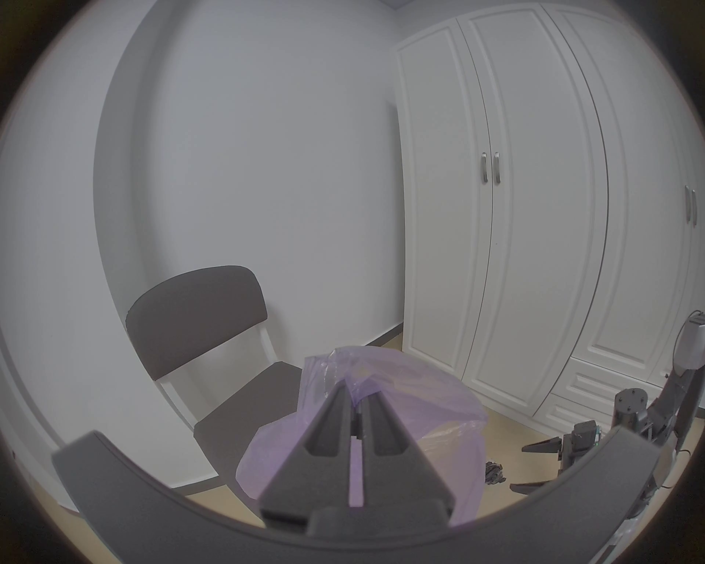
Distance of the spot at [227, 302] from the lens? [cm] Estimated at 46.5 cm.
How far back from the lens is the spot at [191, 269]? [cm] 54.3 cm.
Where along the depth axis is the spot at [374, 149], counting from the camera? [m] Around 0.915 m.
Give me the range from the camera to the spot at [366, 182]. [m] Roughly 0.933 m from the viewpoint.
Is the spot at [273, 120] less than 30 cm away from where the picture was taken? no
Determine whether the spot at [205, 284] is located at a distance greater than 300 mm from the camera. yes
